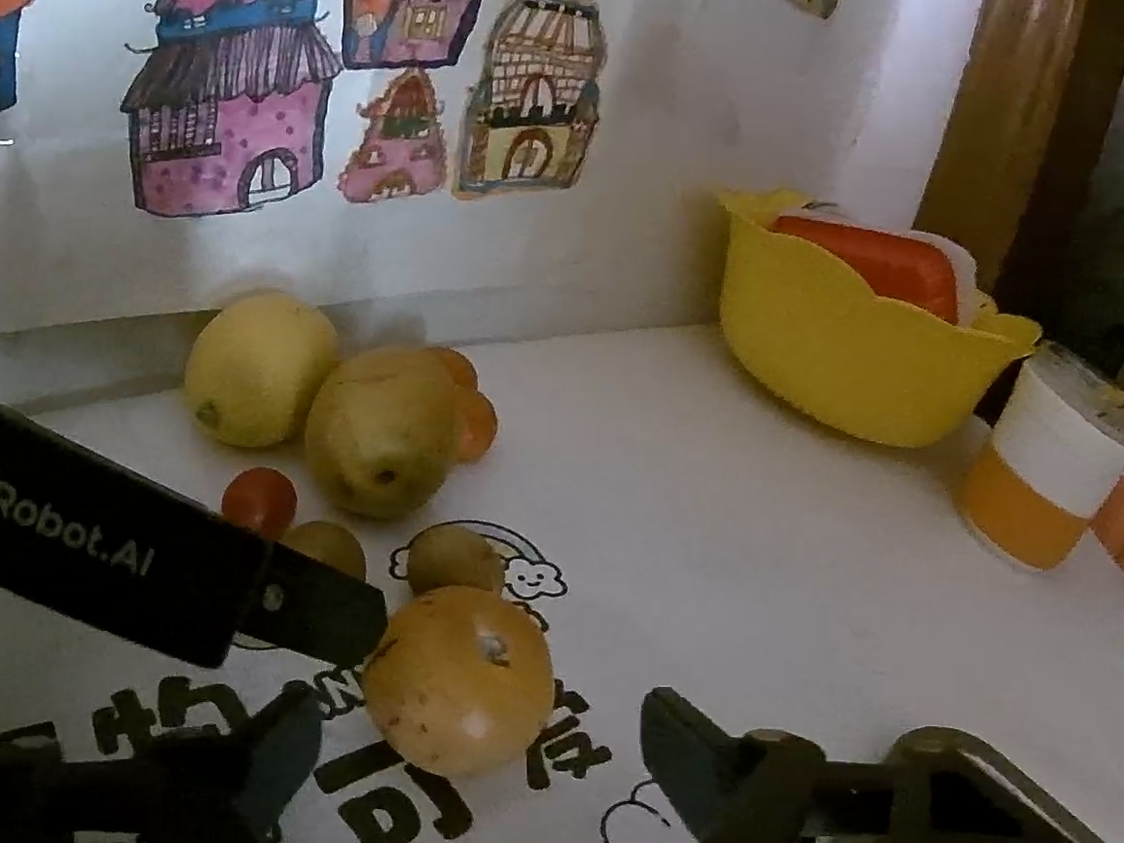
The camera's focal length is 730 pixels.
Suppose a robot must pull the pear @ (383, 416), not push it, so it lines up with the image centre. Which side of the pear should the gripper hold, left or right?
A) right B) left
A
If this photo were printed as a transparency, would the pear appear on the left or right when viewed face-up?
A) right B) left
B
